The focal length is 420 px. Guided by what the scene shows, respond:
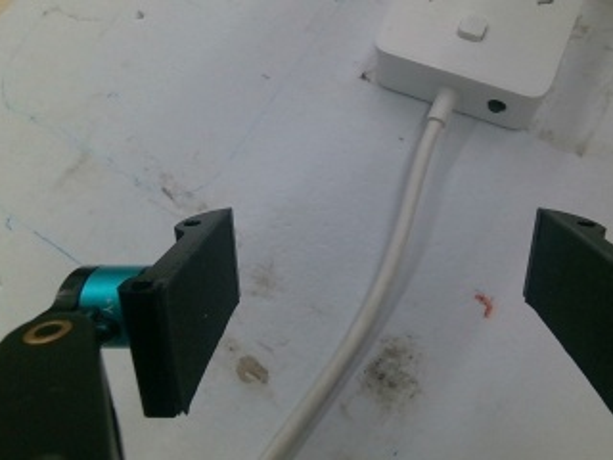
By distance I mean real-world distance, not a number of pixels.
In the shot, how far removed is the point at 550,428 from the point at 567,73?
172 mm

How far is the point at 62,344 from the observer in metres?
0.066

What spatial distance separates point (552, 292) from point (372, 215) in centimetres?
11.0

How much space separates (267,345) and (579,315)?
0.135 metres

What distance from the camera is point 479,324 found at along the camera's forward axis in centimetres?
17.5

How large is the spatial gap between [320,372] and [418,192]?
0.305 ft

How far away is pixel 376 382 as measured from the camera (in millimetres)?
176

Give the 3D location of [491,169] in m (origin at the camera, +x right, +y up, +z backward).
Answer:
(0.091, 0.030, -0.196)

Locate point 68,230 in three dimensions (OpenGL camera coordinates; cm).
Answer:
(-12.6, -0.1, -23.1)

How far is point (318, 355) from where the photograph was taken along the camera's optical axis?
0.184 meters

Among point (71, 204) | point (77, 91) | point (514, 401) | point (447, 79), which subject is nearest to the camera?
point (514, 401)

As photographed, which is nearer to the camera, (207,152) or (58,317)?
(58,317)

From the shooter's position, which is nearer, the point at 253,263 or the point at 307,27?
the point at 253,263

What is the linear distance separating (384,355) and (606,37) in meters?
0.204

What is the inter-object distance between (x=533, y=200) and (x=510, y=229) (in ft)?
0.061

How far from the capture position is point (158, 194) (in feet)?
0.745

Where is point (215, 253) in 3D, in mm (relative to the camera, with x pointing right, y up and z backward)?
(-20, -5, -96)

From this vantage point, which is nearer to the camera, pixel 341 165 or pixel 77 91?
pixel 341 165

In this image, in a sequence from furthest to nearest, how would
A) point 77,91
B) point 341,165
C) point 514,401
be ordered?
point 77,91
point 341,165
point 514,401

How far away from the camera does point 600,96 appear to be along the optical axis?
0.645 ft

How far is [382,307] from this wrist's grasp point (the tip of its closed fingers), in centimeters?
8.0

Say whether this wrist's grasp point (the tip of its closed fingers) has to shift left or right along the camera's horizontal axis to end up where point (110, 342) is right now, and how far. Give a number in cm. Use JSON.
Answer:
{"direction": "left", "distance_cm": 5.7}

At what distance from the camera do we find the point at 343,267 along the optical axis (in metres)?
0.195

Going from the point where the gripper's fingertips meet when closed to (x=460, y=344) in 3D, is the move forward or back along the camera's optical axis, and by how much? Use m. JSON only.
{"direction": "forward", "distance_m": 0.063}

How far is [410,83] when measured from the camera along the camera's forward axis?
205mm

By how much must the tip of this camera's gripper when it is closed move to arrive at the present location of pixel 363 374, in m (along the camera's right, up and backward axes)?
(0.004, -0.056, -0.067)

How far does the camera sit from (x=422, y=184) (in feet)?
0.632
